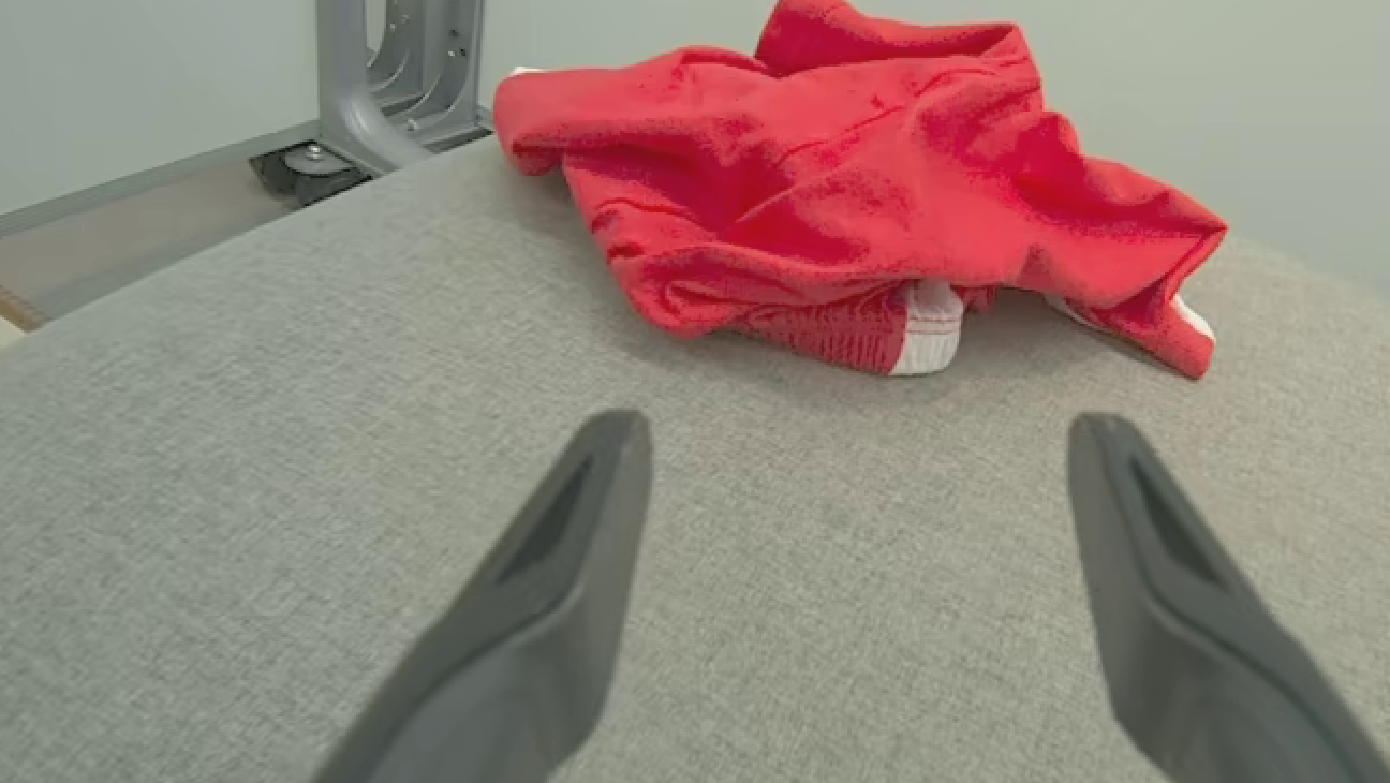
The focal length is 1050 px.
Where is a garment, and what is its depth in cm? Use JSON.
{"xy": [831, 181], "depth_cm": 26.6}
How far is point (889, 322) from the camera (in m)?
0.288
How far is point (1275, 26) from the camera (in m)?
0.686
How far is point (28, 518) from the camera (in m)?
0.199
